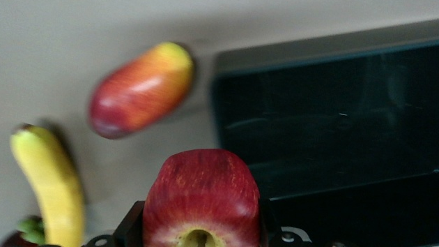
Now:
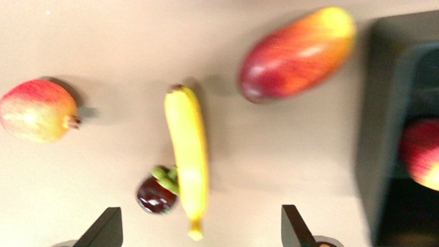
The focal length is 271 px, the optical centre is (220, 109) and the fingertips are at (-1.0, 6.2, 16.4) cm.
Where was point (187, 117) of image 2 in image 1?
[40, 158]
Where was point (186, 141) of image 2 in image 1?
[45, 184]
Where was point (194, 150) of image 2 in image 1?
[56, 193]
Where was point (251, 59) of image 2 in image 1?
[97, 95]
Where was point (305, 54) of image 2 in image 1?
[141, 87]
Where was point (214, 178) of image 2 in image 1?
[95, 221]
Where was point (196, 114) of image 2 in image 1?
[53, 155]
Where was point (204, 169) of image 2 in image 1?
[74, 212]
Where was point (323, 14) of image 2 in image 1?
[159, 49]
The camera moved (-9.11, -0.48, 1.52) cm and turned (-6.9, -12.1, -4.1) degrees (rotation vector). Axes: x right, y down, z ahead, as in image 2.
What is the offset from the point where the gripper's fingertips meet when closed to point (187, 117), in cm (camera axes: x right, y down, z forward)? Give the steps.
Match in image 1: (40, 158)
Lens distortion: small
Without the rotation = (40, 158) rotated by (6.9, 12.1, 4.1) degrees = (113, 112)
Parallax in x = 113 - 187 = -74 px
Pixels from centre = 113 - 220 = -107 px
Depth = (focal length × move right - pixels from centre × move ahead) / parallax = (271 × (-9.11) - (-107) × 1.52) / (-74) = (-2468.81 - (-162.64)) / (-74) = -2306.17 / (-74) = 31.2 cm
Right of the camera = (x - centre x) × depth / focal length = (187 - 220) × 31.2 / 271 = -3.8 cm
Down from the camera = (y - centre y) × depth / focal length = (117 - 109) × 31.2 / 271 = 0.9 cm
Offset = (right, down, depth) - fingertips = (-3.8, 0.9, 31.2) - (-1.0, 6.2, 16.4) = (-2.8, -5.3, 14.8) cm
If I closed now, would that point be between the fingertips? no
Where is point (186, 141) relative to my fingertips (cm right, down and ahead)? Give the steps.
Match in image 1: (45, 184)
Lens distortion: small
Without the rotation = (45, 184) rotated by (6.9, 12.1, 4.1) degrees = (117, 135)
Parallax in x = 117 - 186 = -69 px
Pixels from centre = 117 - 220 = -103 px
Depth = (focal length × move right - pixels from centre × move ahead) / parallax = (271 × (-9.11) - (-103) × 1.52) / (-69) = (-2468.81 - (-156.56)) / (-69) = -2312.25 / (-69) = 33.5 cm
Right of the camera = (x - centre x) × depth / focal length = (186 - 220) × 33.5 / 271 = -4.2 cm
Down from the camera = (y - centre y) × depth / focal length = (141 - 109) × 33.5 / 271 = 4.0 cm
Offset = (right, down, depth) - fingertips = (-4.2, 4.0, 33.5) - (-1.0, 6.2, 16.4) = (-3.2, -2.2, 17.1) cm
If I closed now, would that point be between the fingertips? no
